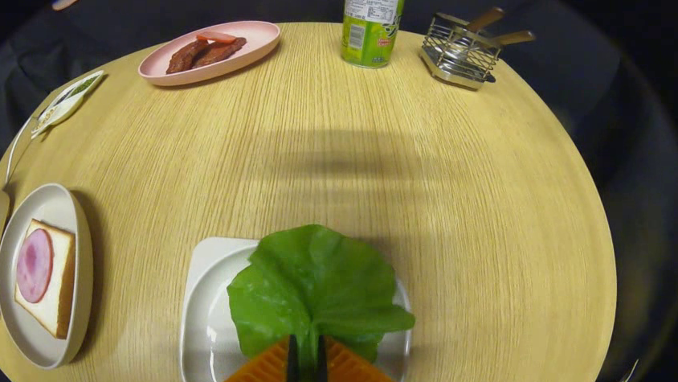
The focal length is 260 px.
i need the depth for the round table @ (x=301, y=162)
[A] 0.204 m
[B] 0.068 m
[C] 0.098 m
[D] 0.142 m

[A]

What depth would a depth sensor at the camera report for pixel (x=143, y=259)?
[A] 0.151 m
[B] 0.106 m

[A]

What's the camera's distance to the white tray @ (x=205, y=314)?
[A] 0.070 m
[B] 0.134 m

[B]

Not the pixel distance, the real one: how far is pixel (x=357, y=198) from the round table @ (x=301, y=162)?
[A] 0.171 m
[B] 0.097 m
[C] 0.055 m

[C]

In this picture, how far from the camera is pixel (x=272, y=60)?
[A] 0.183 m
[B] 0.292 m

[B]

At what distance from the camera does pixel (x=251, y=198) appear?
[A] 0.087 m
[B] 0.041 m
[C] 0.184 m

[C]

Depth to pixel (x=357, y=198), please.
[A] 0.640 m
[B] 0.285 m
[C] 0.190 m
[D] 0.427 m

[C]

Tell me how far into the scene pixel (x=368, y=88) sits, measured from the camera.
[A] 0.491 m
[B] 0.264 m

[B]

